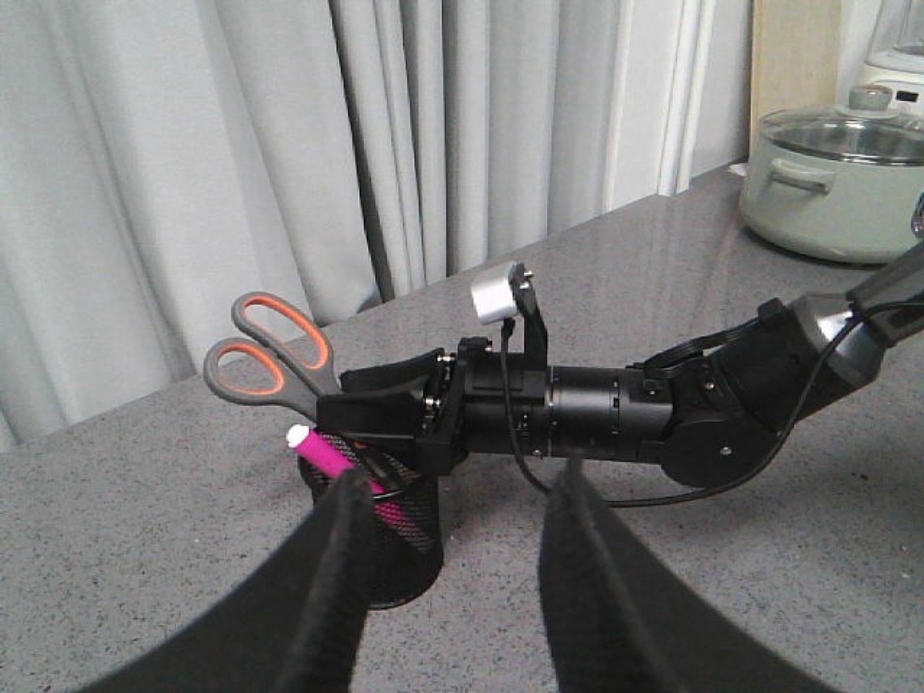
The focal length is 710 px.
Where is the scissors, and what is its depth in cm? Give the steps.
Location: (299, 381)
Edge pixels: (232, 338), (335, 392)
Apparent size = √((335 − 232)² + (392 − 338)²) = 116 px
True size ≈ 7.0 cm
Distance = focal length × true size ÷ apparent size = 710 × 7.0 ÷ 116 = 42.8 cm
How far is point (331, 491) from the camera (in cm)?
10.0
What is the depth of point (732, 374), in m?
0.391
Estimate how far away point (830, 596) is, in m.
0.458
